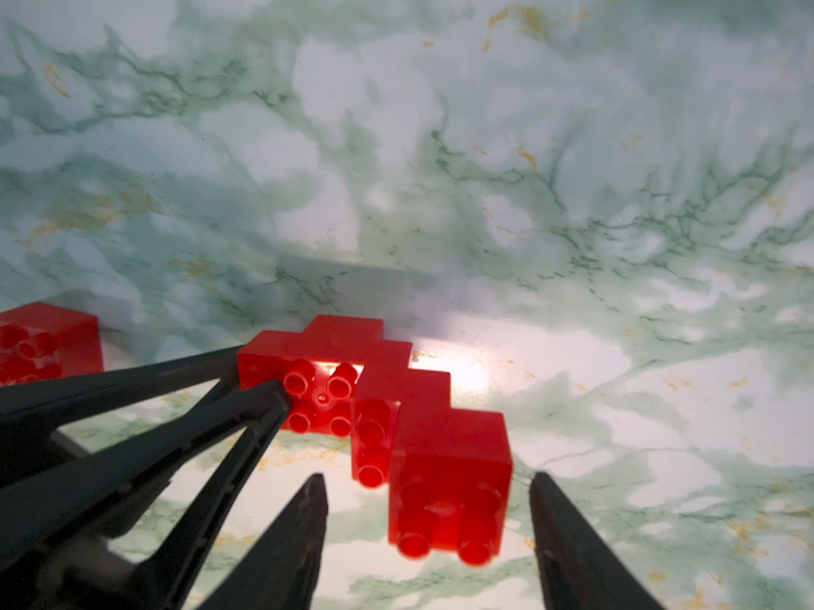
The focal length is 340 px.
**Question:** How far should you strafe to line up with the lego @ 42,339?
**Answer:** Something like 16.8 centimeters left.

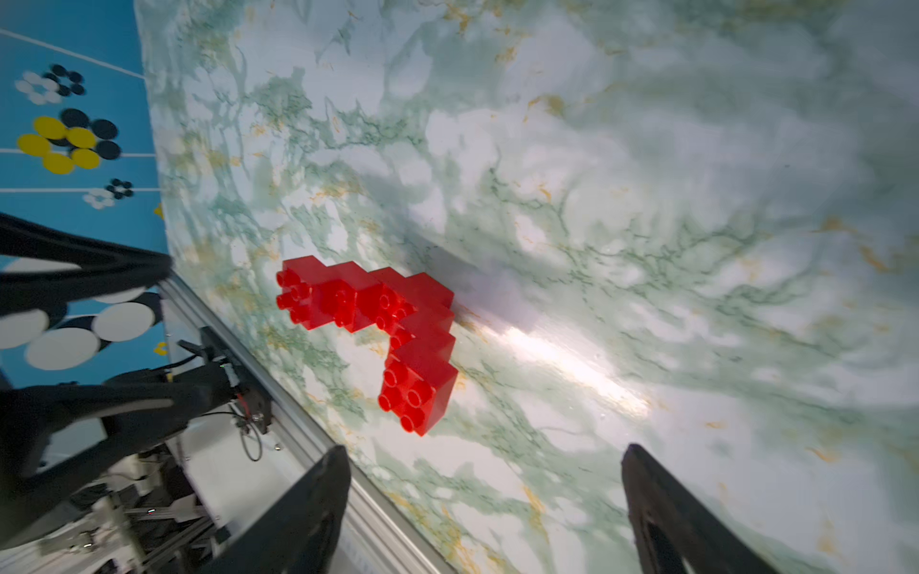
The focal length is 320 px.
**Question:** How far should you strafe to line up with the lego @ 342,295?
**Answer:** Something like 8.5 centimeters left.

